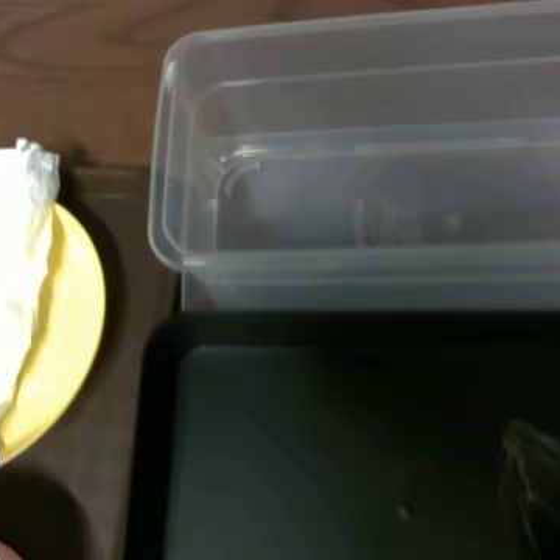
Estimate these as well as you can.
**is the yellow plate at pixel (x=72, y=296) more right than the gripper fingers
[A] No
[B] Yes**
A

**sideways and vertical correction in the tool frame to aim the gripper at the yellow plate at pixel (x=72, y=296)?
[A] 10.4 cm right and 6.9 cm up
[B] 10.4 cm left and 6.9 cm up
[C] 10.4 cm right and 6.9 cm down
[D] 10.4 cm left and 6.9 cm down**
D

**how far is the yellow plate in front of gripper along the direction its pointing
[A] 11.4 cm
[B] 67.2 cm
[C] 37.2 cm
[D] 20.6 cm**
D

